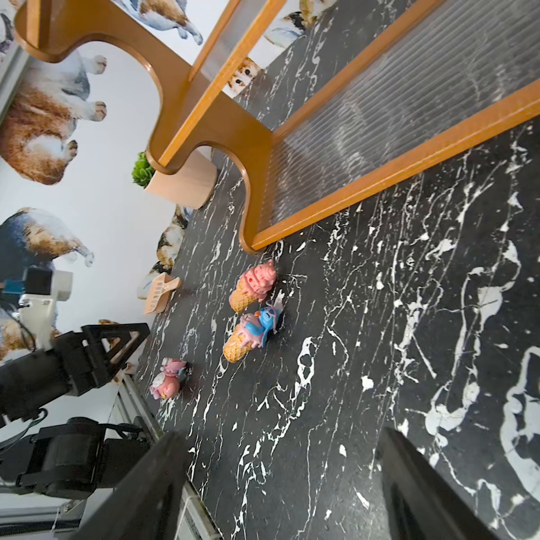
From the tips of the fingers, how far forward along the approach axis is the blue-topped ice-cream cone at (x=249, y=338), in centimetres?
20
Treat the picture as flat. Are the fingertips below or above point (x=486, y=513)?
above
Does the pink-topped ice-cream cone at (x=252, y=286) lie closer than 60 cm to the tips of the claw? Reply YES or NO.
YES
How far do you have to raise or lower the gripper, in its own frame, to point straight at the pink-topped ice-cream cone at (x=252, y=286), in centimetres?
down 8
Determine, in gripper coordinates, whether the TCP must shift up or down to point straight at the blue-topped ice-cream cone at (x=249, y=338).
down
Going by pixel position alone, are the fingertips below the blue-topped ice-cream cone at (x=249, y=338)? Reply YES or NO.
YES
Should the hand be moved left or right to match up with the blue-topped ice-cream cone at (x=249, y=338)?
left
